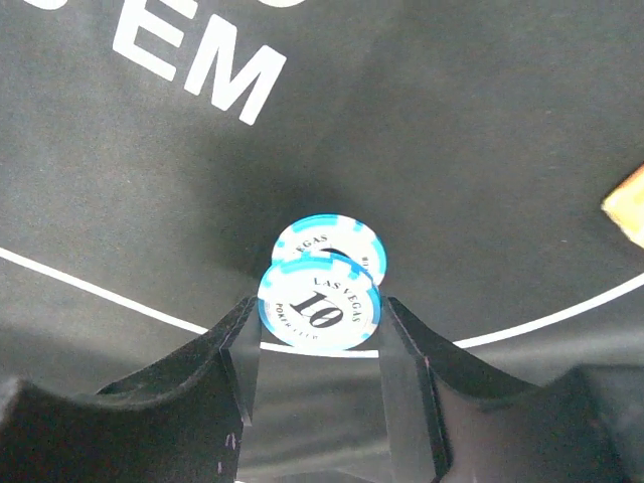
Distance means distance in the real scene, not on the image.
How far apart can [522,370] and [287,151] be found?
137 millimetres

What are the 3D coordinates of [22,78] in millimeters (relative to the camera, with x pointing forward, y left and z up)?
(123, 84, 46)

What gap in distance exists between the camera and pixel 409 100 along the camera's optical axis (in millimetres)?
121

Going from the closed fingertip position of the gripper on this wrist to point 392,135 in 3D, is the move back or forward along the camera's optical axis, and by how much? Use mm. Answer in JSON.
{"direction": "back", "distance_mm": 21}

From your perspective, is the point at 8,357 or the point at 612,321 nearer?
the point at 612,321

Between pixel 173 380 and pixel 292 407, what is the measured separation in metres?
0.135

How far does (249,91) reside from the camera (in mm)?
122

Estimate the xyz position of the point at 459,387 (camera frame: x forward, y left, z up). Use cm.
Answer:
(6.9, -2.2, -2.3)

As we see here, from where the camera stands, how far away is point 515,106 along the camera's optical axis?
0.121m

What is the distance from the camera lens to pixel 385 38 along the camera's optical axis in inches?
4.41

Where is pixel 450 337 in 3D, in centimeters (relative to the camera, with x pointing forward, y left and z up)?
(17.9, -5.3, -4.0)

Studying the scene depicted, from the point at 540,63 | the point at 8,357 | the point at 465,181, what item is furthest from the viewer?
the point at 8,357

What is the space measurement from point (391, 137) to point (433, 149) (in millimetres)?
13

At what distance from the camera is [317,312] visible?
131 mm

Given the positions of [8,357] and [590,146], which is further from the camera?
[8,357]

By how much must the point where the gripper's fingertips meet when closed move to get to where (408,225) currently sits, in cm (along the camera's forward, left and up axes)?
(-0.3, -2.9, 2.6)

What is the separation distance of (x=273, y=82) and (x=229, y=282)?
3.07 inches

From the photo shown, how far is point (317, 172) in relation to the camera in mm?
136

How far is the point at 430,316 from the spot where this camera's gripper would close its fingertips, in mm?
50

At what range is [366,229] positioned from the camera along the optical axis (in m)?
0.140

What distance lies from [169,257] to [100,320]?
0.168 feet

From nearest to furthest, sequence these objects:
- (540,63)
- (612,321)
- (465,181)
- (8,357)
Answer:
(540,63), (465,181), (612,321), (8,357)

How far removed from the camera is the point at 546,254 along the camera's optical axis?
0.151 m

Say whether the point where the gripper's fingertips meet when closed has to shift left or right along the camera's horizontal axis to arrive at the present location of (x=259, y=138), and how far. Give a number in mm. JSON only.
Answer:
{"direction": "left", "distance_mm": 18}

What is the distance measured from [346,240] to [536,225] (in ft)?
0.211

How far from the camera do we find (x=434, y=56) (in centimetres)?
11.4

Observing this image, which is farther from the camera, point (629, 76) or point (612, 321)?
point (612, 321)
